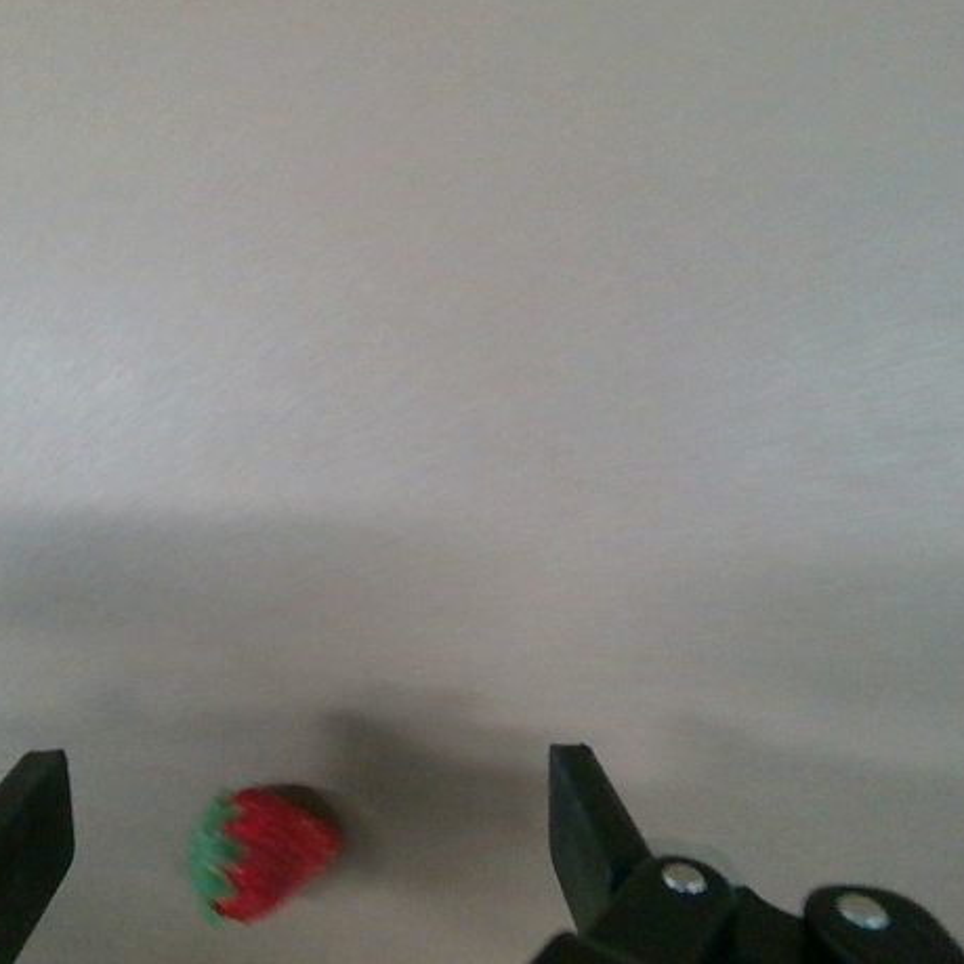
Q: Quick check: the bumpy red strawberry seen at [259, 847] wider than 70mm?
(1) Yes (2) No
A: (2)
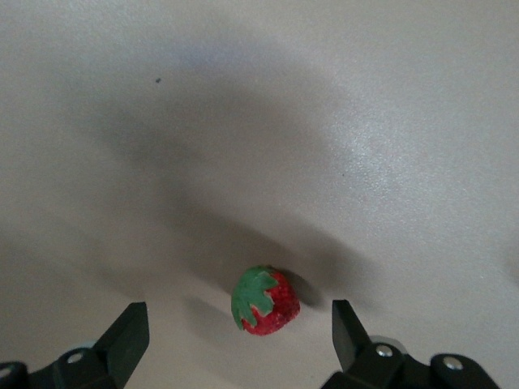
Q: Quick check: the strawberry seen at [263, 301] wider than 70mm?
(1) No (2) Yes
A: (1)
